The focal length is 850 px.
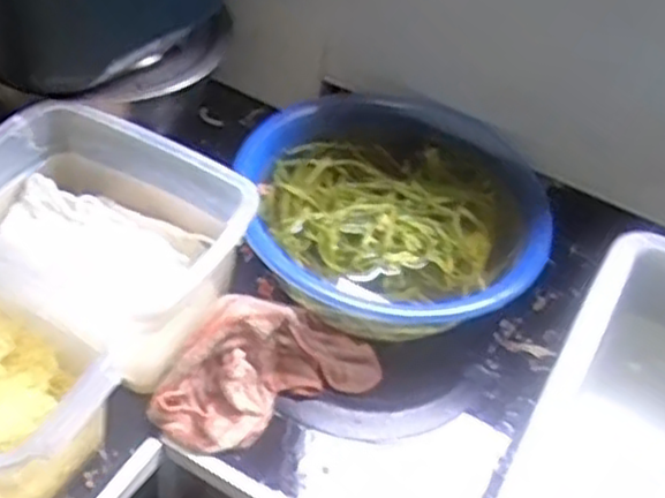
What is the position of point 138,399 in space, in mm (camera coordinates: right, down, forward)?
(-171, 133, 747)

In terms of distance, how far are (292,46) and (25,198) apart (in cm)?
36.5

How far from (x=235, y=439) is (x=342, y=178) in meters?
0.298

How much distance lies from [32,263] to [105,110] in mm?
161

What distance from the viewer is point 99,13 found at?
0.750 metres

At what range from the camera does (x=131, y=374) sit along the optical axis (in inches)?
29.40

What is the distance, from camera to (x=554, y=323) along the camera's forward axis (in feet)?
2.956

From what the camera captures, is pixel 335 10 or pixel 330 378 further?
pixel 335 10

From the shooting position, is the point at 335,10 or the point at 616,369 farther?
the point at 335,10

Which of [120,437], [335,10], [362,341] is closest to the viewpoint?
[120,437]

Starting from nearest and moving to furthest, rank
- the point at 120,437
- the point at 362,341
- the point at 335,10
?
the point at 120,437
the point at 362,341
the point at 335,10

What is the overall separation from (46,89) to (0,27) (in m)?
0.069

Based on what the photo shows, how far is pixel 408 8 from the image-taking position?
93.0 centimetres

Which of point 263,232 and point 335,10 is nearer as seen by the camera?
point 263,232

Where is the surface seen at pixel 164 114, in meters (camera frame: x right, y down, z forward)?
(-0.192, -0.153, 0.962)

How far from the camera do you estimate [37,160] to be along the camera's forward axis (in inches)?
31.09

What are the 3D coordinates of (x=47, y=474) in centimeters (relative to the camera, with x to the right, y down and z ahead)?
(-22.5, 17.8, 66.7)

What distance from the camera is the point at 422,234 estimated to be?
829 millimetres

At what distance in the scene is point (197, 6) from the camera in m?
0.862

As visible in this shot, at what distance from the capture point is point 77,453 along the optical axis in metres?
0.700

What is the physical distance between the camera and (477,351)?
0.833 m

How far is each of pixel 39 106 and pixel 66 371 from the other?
0.255 metres

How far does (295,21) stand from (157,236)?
12.94 inches
